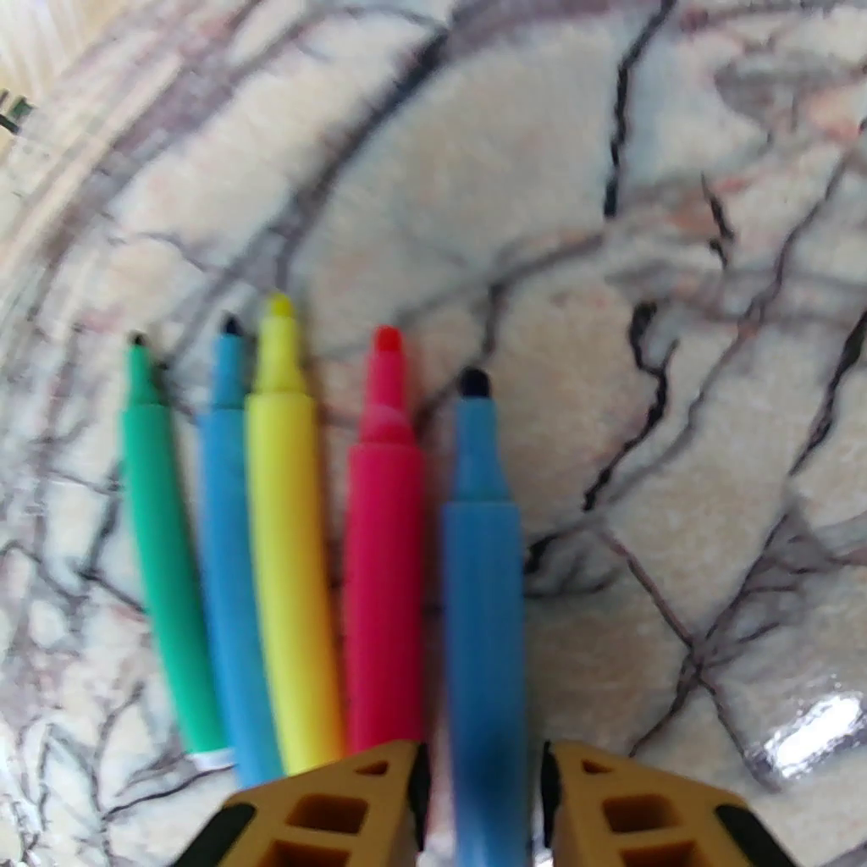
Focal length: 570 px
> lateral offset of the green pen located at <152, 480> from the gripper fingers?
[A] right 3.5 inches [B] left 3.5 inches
[B]
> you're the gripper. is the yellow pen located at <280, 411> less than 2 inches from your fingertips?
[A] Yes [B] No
[B]
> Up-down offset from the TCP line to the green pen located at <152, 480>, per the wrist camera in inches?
Up 0.7 inches.
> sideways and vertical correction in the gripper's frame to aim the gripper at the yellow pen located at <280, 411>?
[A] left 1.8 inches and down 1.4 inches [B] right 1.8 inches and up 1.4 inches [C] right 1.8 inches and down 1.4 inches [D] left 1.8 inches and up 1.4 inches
[D]
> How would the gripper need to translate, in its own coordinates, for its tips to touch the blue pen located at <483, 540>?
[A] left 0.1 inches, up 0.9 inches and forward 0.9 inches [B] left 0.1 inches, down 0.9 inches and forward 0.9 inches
[A]
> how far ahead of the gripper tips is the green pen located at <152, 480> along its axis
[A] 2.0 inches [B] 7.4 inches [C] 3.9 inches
[A]
